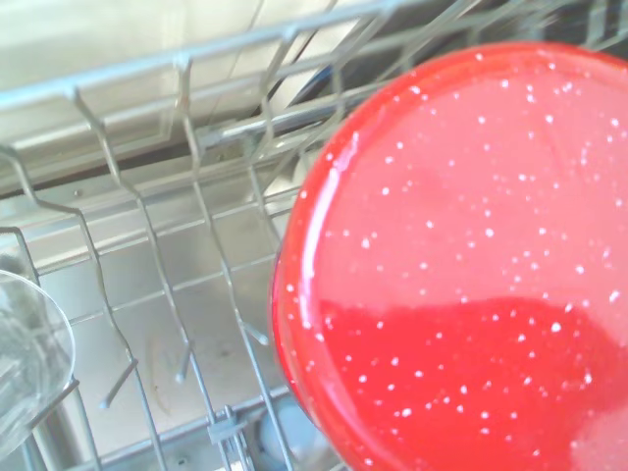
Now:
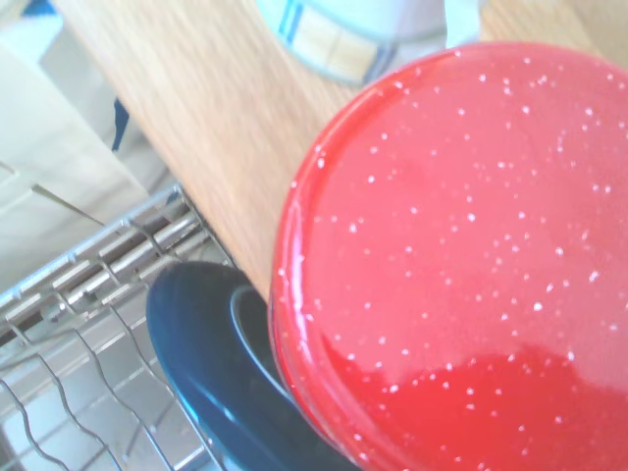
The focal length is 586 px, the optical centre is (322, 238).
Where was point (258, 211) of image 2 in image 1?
out of view
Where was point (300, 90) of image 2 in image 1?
out of view
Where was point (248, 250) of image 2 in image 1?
out of view
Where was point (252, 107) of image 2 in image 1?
out of view
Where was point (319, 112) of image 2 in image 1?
out of view
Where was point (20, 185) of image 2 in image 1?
out of view
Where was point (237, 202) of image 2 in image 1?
out of view
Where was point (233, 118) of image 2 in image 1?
out of view
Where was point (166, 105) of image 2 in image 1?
out of view
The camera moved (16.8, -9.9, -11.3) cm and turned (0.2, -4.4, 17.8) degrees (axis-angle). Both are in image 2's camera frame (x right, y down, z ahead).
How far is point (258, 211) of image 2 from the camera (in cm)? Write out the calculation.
Match in image 1: out of view, so can't triangulate
Estimated depth ≈ 20.6 cm
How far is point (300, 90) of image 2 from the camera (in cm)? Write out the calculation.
Match in image 1: out of view, so can't triangulate
Estimated depth ≈ 21.1 cm
